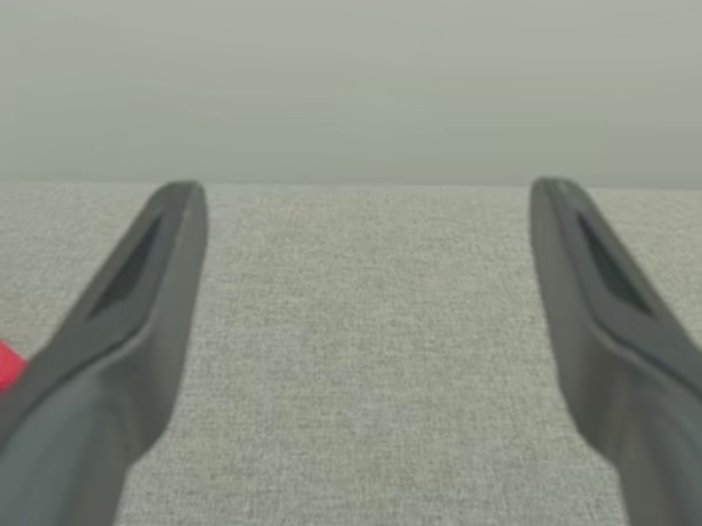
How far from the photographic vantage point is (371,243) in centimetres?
42.2

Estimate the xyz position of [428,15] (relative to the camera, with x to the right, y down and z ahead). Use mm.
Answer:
(62, -198, 636)

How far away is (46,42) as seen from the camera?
0.680 m

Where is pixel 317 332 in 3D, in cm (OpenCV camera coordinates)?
(-1.5, 2.9, 35.8)

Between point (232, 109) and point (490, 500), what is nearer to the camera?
point (490, 500)

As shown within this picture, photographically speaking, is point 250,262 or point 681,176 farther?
point 681,176

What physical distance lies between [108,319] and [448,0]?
1.950 feet

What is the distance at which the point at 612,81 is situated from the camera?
65.7 centimetres

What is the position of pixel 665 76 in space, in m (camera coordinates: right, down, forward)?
(0.255, -0.152, 0.651)

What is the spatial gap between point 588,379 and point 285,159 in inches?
25.71

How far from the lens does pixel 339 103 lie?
27.09 inches

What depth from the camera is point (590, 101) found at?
0.669 metres

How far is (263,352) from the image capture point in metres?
0.349

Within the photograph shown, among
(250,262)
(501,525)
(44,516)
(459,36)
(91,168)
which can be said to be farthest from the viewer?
(91,168)

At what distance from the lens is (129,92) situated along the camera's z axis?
0.700 metres

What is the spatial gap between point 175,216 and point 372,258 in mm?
315

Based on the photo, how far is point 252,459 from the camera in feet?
0.994

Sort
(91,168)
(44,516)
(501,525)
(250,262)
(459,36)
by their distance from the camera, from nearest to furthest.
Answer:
(44,516)
(501,525)
(250,262)
(459,36)
(91,168)

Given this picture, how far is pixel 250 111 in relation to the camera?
2.300 feet

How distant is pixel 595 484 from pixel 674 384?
0.771 ft

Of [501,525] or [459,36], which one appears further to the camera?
[459,36]

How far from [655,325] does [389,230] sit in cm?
35.4

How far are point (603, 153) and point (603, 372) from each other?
65.1cm
